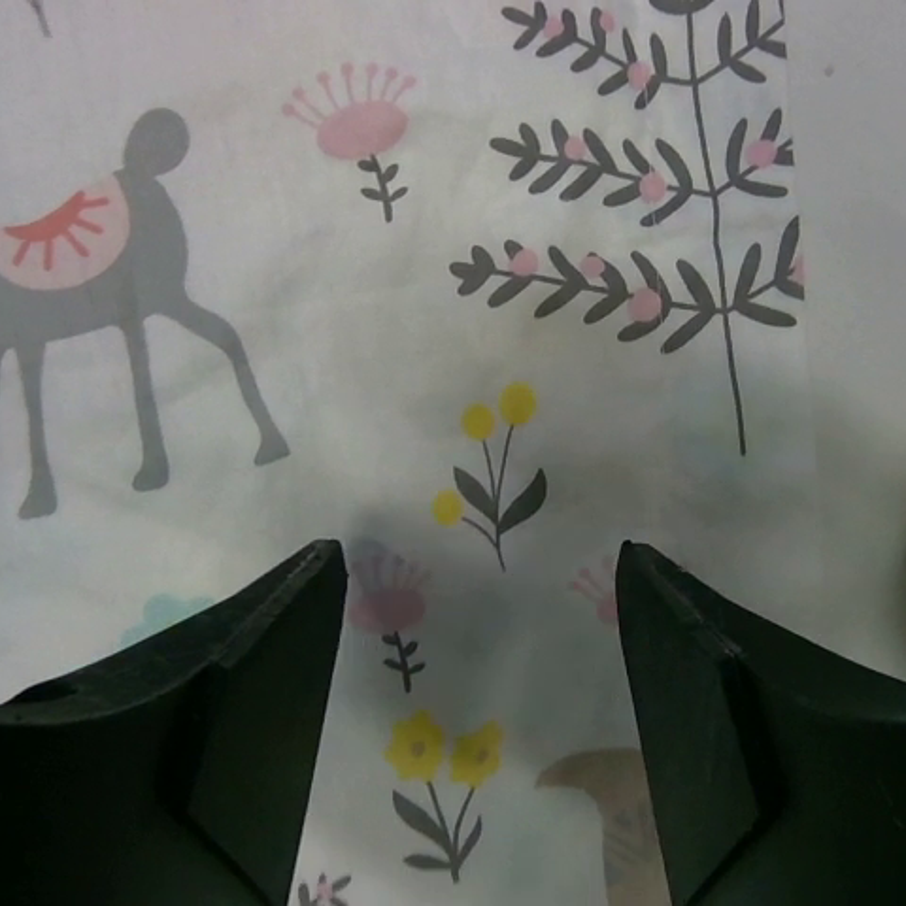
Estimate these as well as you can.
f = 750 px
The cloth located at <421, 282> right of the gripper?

no

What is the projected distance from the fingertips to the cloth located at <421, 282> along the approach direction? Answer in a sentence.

Measured along the approach axis, the fingertips are short of the cloth located at <421, 282> by 4 centimeters.

